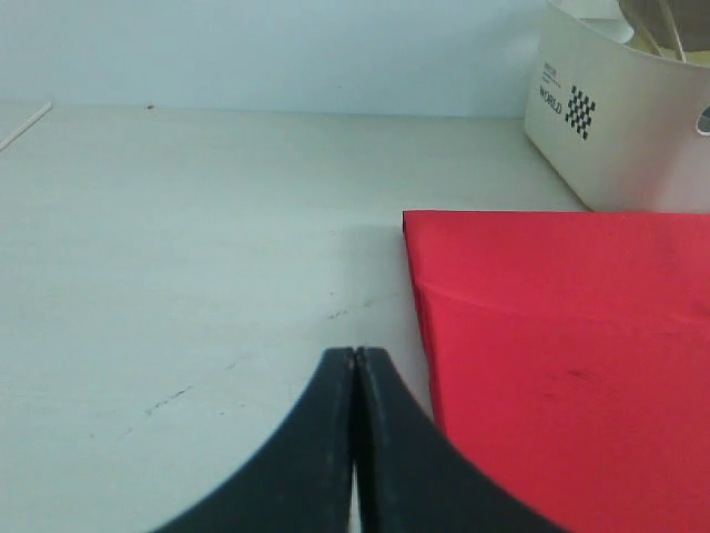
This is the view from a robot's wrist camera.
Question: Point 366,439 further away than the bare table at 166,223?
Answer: No

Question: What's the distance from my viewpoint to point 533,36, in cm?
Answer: Close to 60.3 cm.

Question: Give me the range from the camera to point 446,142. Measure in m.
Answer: I'd say 0.599 m.

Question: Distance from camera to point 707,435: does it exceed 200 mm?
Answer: Yes

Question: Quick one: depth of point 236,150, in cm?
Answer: Approximately 57.1 cm.

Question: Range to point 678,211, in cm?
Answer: 45.6 cm.

